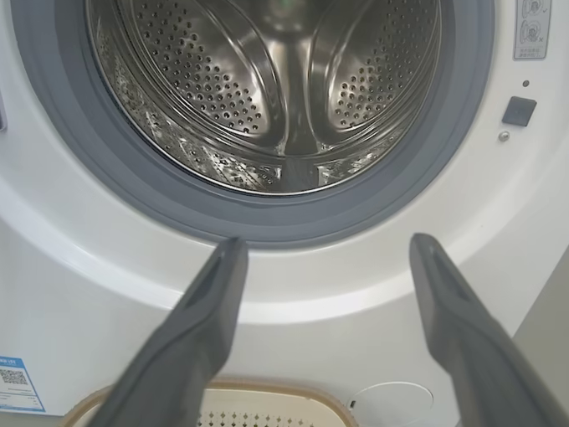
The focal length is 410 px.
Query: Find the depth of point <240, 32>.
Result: around 52.9 cm
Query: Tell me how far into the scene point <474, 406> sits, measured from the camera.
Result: around 7.0 cm
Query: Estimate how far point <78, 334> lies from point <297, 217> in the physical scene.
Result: around 23.1 cm
